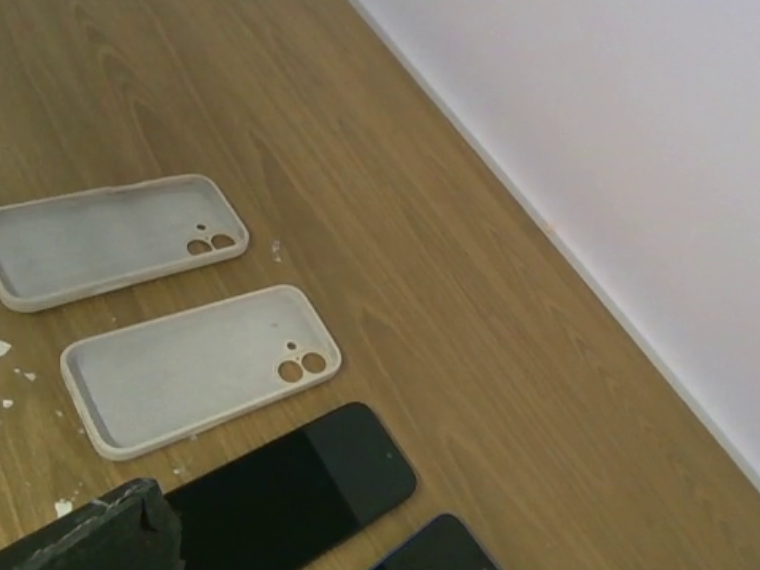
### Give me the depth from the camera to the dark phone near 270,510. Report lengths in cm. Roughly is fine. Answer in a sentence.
Measured from the camera, the dark phone near 270,510 is 34 cm away.

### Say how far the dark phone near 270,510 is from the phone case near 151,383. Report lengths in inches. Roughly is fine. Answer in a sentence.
Measured in 3D, the distance from the dark phone near 270,510 to the phone case near 151,383 is 4 in.

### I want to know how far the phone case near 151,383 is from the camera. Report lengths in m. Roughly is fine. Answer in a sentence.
Measured from the camera, the phone case near 151,383 is 0.36 m away.

